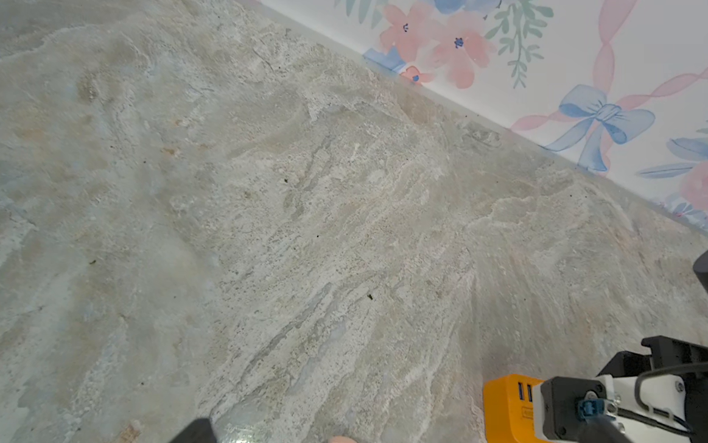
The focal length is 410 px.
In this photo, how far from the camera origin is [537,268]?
1.435 feet

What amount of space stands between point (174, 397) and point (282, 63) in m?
0.299

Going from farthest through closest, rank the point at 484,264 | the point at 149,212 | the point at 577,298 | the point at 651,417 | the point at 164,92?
the point at 577,298, the point at 484,264, the point at 164,92, the point at 149,212, the point at 651,417

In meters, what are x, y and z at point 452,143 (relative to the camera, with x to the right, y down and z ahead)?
(0.120, -0.088, 0.476)

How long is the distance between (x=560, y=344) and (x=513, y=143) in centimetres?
25.3

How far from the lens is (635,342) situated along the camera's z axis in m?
0.445

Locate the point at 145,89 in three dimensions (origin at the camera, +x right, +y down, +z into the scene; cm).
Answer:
(-16.6, -10.1, 35.0)

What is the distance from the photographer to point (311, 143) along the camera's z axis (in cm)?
39.1

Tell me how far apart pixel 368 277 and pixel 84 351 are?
19.1 centimetres

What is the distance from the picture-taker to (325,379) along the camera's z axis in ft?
0.980

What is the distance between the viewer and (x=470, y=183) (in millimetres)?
455

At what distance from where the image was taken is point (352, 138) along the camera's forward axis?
41.5 centimetres

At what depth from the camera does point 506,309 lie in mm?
393

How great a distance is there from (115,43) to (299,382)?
11.67 inches

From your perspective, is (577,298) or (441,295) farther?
(577,298)

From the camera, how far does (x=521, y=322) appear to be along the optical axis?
391mm

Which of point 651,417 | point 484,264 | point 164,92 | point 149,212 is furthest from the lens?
point 484,264

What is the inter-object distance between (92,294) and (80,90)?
0.498 feet

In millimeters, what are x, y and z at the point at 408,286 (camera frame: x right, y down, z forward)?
(50, 53, 360)

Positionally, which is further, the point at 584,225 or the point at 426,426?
the point at 584,225

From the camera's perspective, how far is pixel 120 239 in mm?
291

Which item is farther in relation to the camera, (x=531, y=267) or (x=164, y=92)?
(x=531, y=267)

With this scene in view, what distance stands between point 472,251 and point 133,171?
30.2cm
